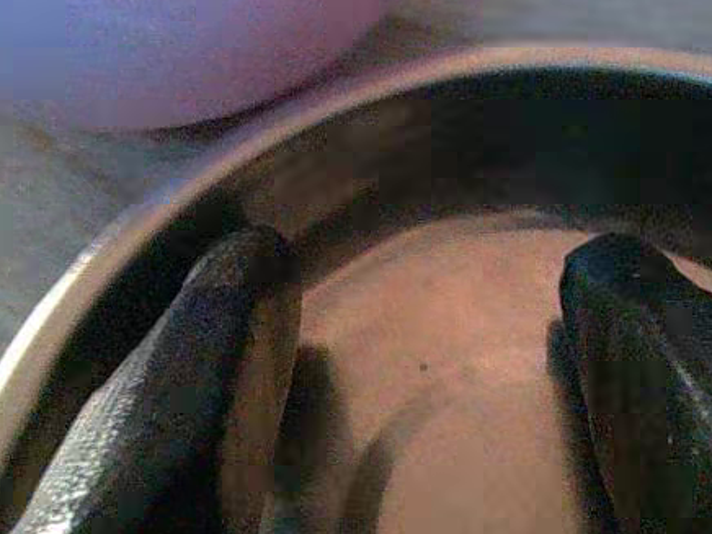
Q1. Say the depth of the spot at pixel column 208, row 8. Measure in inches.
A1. 3.8 inches

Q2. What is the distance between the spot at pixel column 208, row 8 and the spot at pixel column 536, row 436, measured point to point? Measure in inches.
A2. 3.2 inches

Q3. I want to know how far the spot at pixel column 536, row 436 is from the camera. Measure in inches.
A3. 4.0 inches

